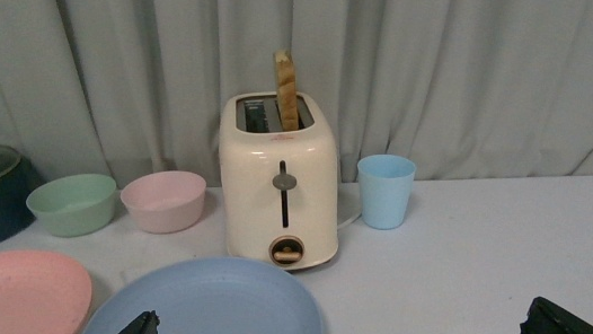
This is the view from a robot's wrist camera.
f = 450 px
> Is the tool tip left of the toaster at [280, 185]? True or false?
False
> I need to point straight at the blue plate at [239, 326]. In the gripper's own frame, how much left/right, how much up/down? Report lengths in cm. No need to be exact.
Left 6cm and down 26cm.
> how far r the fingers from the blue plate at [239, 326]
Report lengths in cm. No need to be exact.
roughly 37cm
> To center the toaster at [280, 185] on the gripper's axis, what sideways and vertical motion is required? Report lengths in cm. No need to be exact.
Left 2cm and down 13cm.
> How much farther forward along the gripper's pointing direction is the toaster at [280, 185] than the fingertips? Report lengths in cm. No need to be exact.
Approx. 33cm.
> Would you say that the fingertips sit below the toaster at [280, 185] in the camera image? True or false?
True.
